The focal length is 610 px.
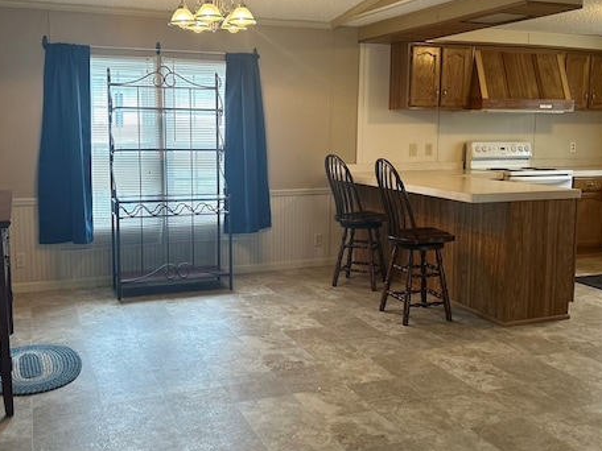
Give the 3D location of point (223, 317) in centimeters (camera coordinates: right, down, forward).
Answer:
(-53, 62, 414)

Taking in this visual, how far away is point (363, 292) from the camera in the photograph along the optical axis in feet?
15.8

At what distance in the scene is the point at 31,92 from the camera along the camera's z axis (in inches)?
177

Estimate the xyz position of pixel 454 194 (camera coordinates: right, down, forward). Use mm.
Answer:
(963, -196, 3837)

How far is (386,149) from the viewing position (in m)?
5.73

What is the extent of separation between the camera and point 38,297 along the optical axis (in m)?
4.54

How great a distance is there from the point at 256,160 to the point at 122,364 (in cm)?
238

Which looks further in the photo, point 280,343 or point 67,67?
point 67,67

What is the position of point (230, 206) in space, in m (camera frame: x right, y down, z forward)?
(-0.59, -0.16, 5.05)

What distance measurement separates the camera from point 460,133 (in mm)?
6043

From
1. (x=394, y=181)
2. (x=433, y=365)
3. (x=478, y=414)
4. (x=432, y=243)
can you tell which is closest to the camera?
(x=478, y=414)

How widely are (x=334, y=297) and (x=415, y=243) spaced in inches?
37.4

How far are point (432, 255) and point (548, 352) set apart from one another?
1.34 m

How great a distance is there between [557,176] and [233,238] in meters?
3.04

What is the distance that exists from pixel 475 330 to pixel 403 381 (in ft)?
3.28

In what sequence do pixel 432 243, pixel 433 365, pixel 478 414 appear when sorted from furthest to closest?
pixel 432 243
pixel 433 365
pixel 478 414

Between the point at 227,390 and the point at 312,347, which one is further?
the point at 312,347

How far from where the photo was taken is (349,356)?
3.46 meters

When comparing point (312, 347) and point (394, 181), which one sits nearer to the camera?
point (312, 347)

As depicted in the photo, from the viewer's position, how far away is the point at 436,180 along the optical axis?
4633 millimetres

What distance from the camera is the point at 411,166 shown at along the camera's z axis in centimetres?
585

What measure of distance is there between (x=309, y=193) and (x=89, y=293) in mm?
2092

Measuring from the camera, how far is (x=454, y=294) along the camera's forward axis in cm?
447
